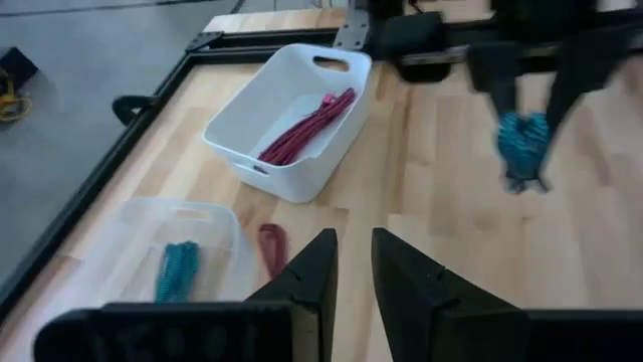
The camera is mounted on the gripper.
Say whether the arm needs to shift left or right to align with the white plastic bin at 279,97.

left

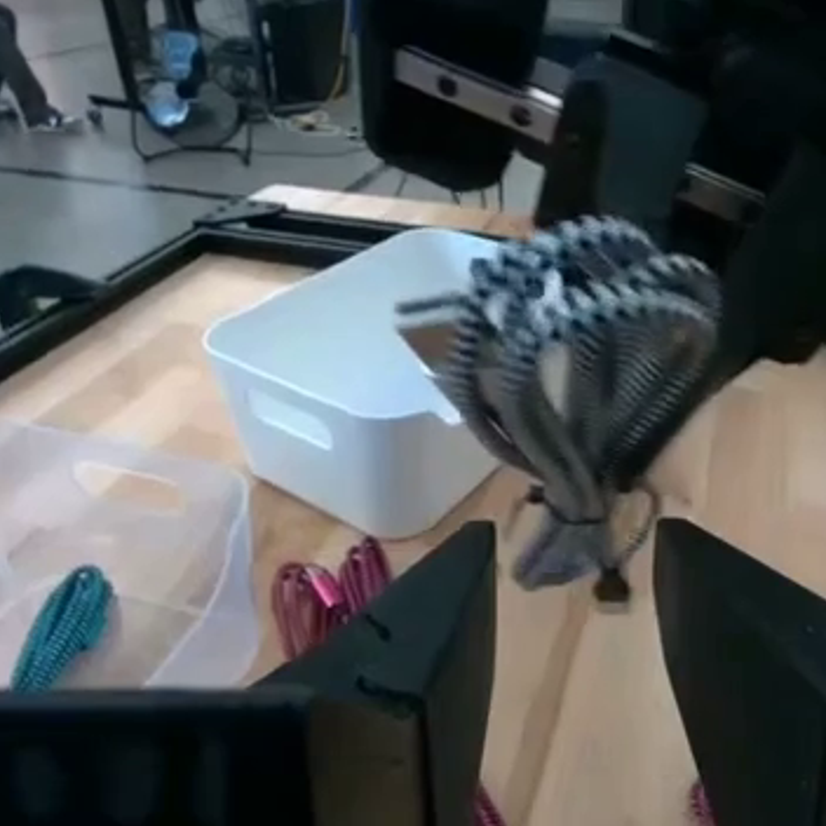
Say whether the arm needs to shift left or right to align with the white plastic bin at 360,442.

left

